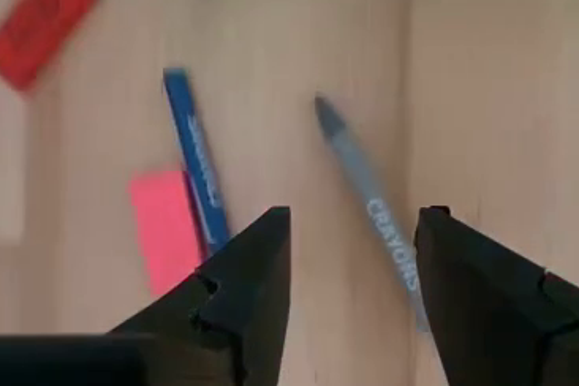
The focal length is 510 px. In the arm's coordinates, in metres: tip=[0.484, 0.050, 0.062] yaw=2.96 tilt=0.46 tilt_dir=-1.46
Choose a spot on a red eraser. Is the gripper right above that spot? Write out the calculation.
Red eraser: pixel (56, 2)
Spot straight below the gripper: (369, 211)
Error right in the picture ≈ -0.110 m
Error up in the picture ≈ 0.072 m
Picture right, in the arm's axes = (cos(yaw), sin(yaw)) = (cos(2.96), sin(2.96)) = (-0.984, 0.181)
Picture up, in the arm's axes = (-sin(yaw), cos(yaw)) = (-0.181, -0.984)
Move = error right × picture right + error up × picture up = -0.110 × (-0.984, 0.181) + 0.072 × (-0.181, -0.984) = (0.095, -0.091) m
New position = tip + move = (0.484, 0.050) + (0.095, -0.091) = (0.579, -0.041) m
Length of the move = √(0.095² + (-0.091)²) = 0.132 m
Lined up (within 0.02 m)? 0.132 ≥ 0.02, so no
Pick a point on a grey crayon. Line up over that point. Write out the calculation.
Grey crayon: pixel (337, 135)
Spot straight below the gripper: (369, 211)
Error right in the picture ≈ -0.011 m
Error up in the picture ≈ 0.025 m
Picture right, in the arm's axes = (cos(yaw), sin(yaw)) = (cos(2.96), sin(2.96)) = (-0.984, 0.181)
Picture up, in the arm's axes = (-sin(yaw), cos(yaw)) = (-0.181, -0.984)
Move = error right × picture right + error up × picture up = -0.011 × (-0.984, 0.181) + 0.025 × (-0.181, -0.984) = (0.006, -0.027) m
New position = tip + move = (0.484, 0.050) + (0.006, -0.027) = (0.490, 0.023) m
Length of the move = √(0.006² + (-0.027)²) = 0.028 m
Already lined up (within 0.02 m)? 0.028 ≥ 0.02, so no
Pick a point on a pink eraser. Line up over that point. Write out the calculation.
Pink eraser: pixel (158, 190)
Spot straight below the gripper: (369, 211)
Error right in the picture ≈ -0.072 m
Error up in the picture ≈ 0.006 m
Picture right, in the arm's axes = (cos(yaw), sin(yaw)) = (cos(2.96), sin(2.96)) = (-0.984, 0.181)
Picture up, in the arm's axes = (-sin(yaw), cos(yaw)) = (-0.181, -0.984)
Move = error right × picture right + error up × picture up = -0.072 × (-0.984, 0.181) + 0.006 × (-0.181, -0.984) = (0.070, -0.019) m
New position = tip + move = (0.484, 0.050) + (0.070, -0.019) = (0.554, 0.031) m
Length of the move = √(0.070² + (-0.019)²) = 0.073 m
Already lined up (within 0.02 m)? 0.073 ≥ 0.02, so no
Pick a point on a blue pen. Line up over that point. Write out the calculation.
Blue pen: pixel (176, 78)
Spot straight below the gripper: (369, 211)
Error right in the picture ≈ -0.066 m
Error up in the picture ≈ 0.045 m
Picture right, in the arm's axes = (cos(yaw), sin(yaw)) = (cos(2.96), sin(2.96)) = (-0.984, 0.181)
Picture up, in the arm's axes = (-sin(yaw), cos(yaw)) = (-0.181, -0.984)
Move = error right × picture right + error up × picture up = -0.066 × (-0.984, 0.181) + 0.045 × (-0.181, -0.984) = (0.057, -0.056) m
New position = tip + move = (0.484, 0.050) + (0.057, -0.056) = (0.541, -0.006) m
Length of the move = √(0.057² + (-0.056)²) = 0.080 m
Already lined up (within 0.02 m)? 0.080 ≥ 0.02, so no
